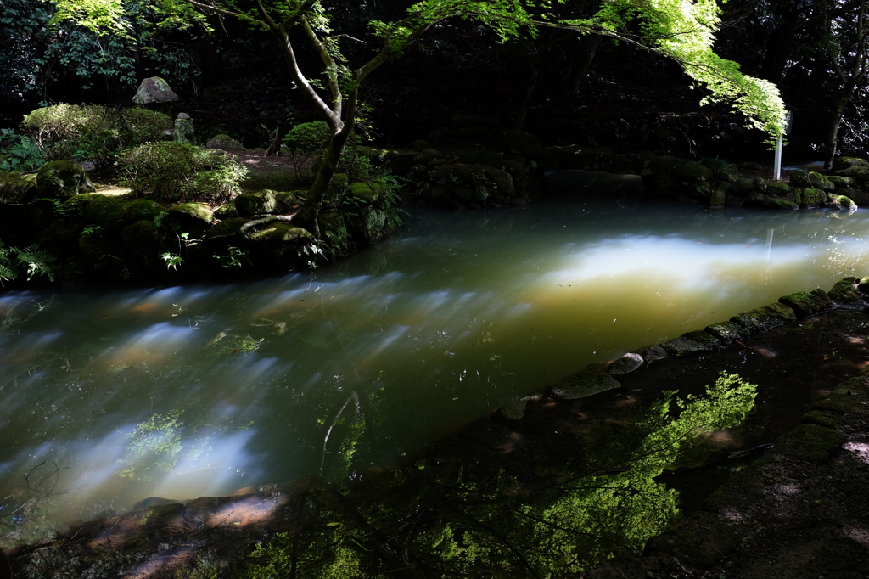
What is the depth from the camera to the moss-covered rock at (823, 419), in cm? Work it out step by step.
Edges: (802, 416), (842, 424)
True size across the view ≈ 24.6 cm
Size in the image = √((842 − 802)² + (424 − 416)²) = 41 px
Focal length ≈ 540 px
Distance = focal length × true size ÷ size in the image = 540 × 24.6 ÷ 41 = 324.0 cm
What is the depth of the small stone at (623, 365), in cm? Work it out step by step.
Edges: (609, 374), (641, 355)
True size across the view ≈ 33.7 cm
Size in the image = √((641 − 609)² + (374 − 355)²) = 37 px
Distance = focal length × true size ÷ size in the image = 540 × 33.7 ÷ 37 = 491.8 cm
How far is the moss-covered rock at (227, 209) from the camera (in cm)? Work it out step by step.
Edges: (213, 216), (237, 210)
True size across the view ≈ 37.1 cm
Size in the image = √((237 − 213)² + (216 − 210)²) = 25 px
Distance = focal length × true size ÷ size in the image = 540 × 37.1 ÷ 25 = 801.4 cm
